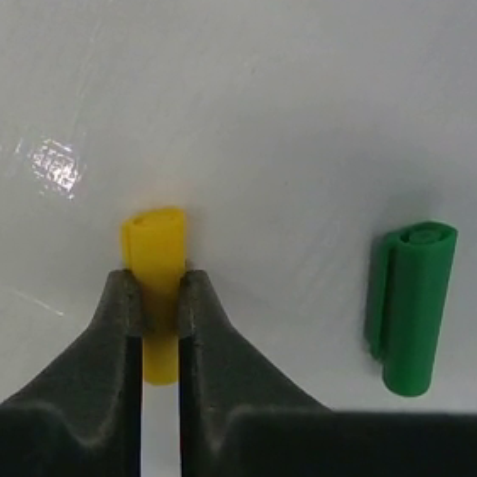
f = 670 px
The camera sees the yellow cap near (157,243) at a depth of 13.9 centimeters.
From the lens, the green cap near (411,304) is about 14.3 centimeters away.
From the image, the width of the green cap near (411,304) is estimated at 1.6 centimeters.
